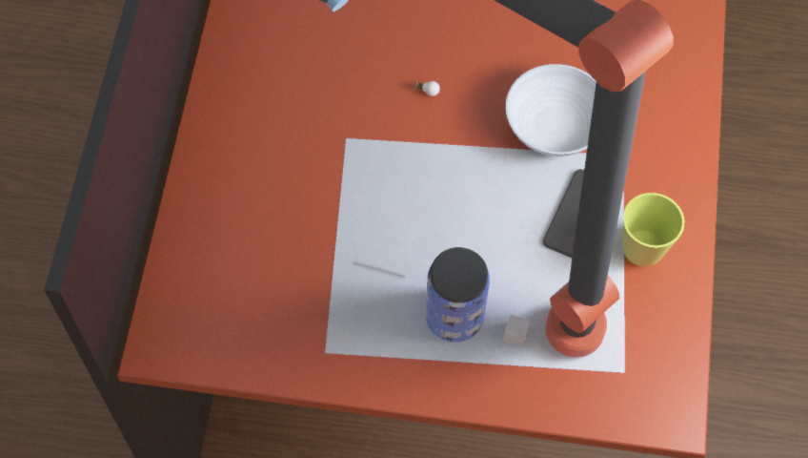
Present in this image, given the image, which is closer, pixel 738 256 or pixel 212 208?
pixel 212 208

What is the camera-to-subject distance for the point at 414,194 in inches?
84.15

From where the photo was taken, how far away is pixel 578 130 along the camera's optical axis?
86.04 inches

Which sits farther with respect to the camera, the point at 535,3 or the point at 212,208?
the point at 212,208

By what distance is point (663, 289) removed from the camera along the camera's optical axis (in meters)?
2.070

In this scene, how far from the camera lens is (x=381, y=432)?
2869 mm

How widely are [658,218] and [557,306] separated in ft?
0.828

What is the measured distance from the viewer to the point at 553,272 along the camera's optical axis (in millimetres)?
2081

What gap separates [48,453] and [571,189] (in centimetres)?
131.8

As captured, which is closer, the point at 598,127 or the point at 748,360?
the point at 598,127

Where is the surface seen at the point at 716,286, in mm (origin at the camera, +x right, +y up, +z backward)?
(678, -125, -3024)

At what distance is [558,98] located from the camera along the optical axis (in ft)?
7.243

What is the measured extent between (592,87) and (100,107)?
0.776m

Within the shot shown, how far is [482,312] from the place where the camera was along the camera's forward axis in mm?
1976

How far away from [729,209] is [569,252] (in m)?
1.132

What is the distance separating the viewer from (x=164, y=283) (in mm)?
2067

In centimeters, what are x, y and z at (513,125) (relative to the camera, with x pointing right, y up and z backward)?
(16.9, 16.0, -215.0)
